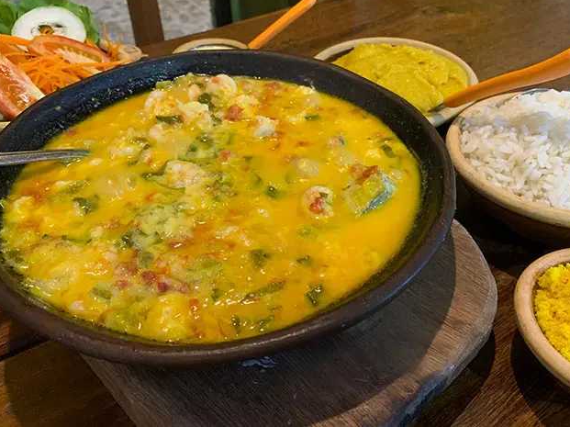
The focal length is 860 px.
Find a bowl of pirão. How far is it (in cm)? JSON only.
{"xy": [407, 70], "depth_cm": 76.0}
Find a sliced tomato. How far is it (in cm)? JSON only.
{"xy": [68, 49], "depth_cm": 82.7}
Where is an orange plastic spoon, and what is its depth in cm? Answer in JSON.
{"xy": [524, 76], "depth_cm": 65.3}
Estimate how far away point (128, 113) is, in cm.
64.8
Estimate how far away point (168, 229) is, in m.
0.560
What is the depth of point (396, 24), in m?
0.928
